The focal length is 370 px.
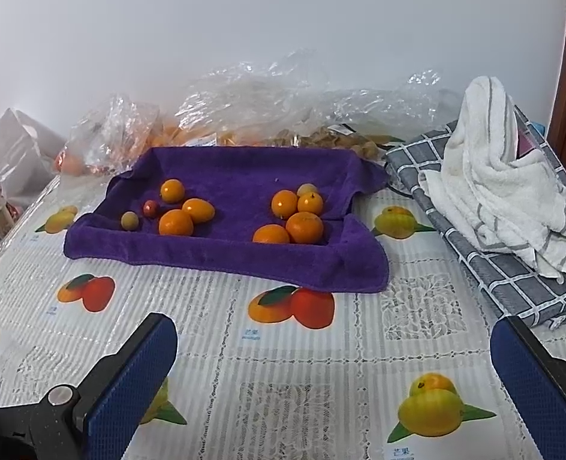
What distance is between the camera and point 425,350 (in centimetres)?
29.7

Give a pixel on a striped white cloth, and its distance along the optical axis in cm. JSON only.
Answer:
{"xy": [513, 193], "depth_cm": 33.1}

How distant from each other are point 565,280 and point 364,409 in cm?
24.6

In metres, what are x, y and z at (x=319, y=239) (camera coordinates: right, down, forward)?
(0.040, 0.011, 0.407)

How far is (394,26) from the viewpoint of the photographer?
20.03 inches

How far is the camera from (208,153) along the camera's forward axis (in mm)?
549

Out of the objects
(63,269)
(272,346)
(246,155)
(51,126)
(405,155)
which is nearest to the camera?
(272,346)

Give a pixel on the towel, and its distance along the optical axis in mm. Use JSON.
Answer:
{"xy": [231, 216], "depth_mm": 465}

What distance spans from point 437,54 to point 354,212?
320 millimetres

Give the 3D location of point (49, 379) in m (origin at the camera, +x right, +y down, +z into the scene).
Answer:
(-0.239, 0.150, 0.296)

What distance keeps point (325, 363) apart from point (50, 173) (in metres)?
0.721

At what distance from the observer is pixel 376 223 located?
0.439 meters

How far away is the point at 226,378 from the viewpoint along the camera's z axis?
0.983 feet

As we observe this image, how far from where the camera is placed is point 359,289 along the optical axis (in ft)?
1.175

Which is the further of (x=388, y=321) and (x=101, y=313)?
(x=101, y=313)

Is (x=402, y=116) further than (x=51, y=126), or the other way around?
(x=51, y=126)

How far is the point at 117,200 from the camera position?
18.98 inches

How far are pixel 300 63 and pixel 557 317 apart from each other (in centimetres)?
47.2

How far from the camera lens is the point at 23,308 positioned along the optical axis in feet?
1.219
